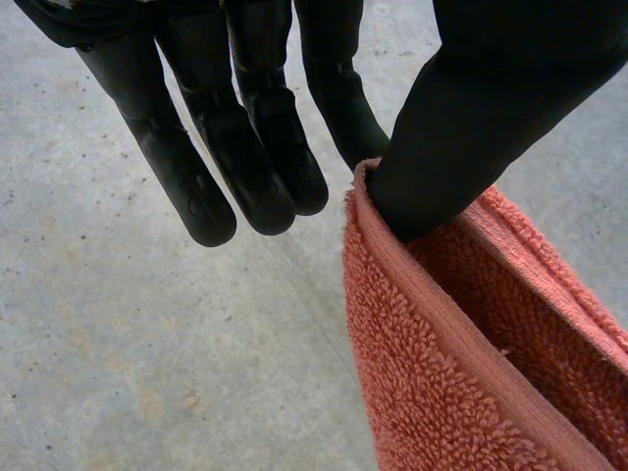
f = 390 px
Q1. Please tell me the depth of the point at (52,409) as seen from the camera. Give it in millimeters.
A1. 569 millimeters

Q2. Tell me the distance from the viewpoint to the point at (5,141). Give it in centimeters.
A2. 67.1 centimeters

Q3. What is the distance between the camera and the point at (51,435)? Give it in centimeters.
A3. 55.8 centimeters

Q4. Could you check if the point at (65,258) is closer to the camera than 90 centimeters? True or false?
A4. true

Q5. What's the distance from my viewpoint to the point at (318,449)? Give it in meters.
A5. 0.617 meters

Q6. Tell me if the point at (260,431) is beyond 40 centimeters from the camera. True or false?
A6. true

